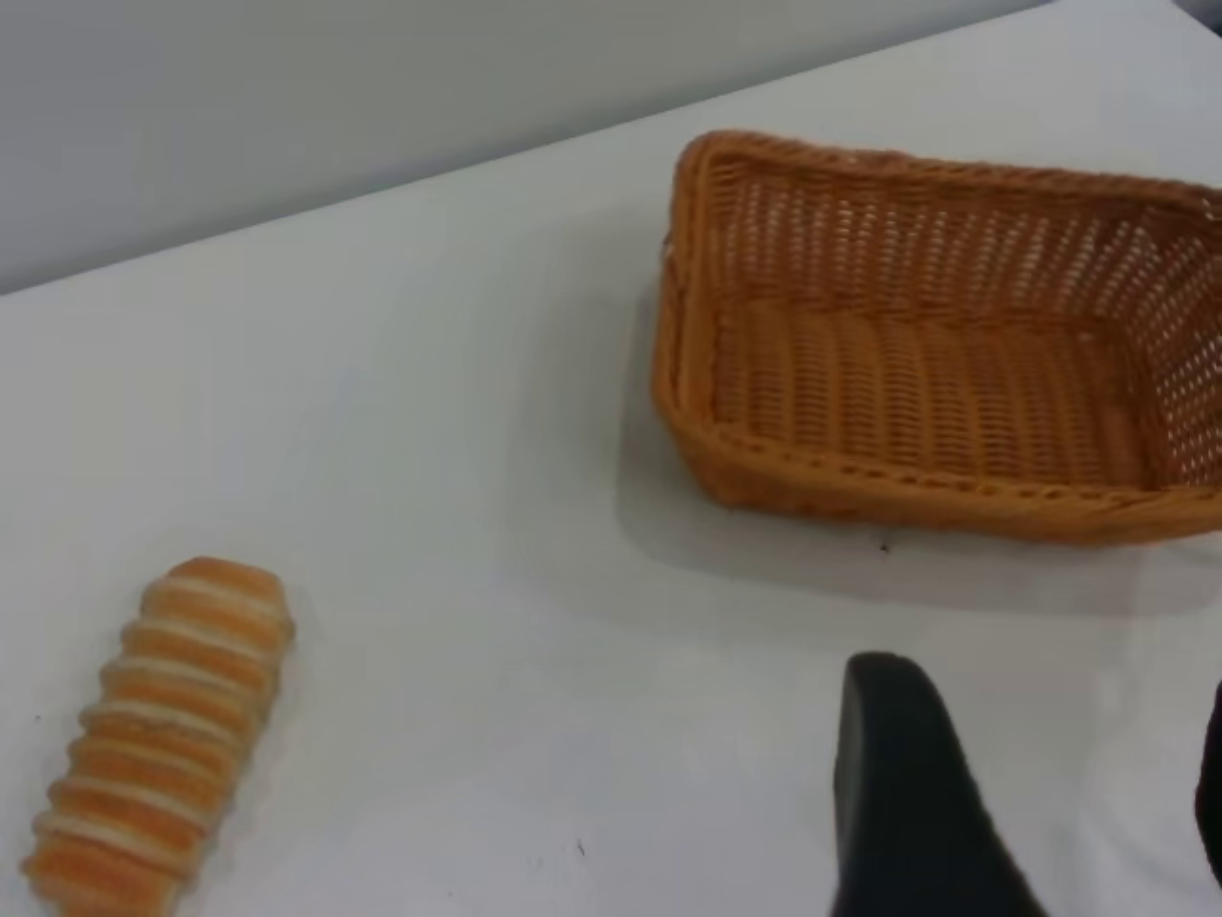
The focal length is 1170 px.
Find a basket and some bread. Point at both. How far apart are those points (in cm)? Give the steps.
Basket: pixel (898, 490), depth ~ 49.7 cm
Bread: pixel (165, 736), depth ~ 43.5 cm
Offset in the image plane ~ 29.9 cm
Depth offset = 49.7 - 43.5 = 6.2 cm
Straight-line distance = sqrt(offset in the image plane**2 + depth offset**2) = sqrt(29.9**2 + 6.2**2) = 30.5 cm
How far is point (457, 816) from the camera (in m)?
0.469
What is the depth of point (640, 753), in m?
0.495
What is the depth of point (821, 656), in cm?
53.3
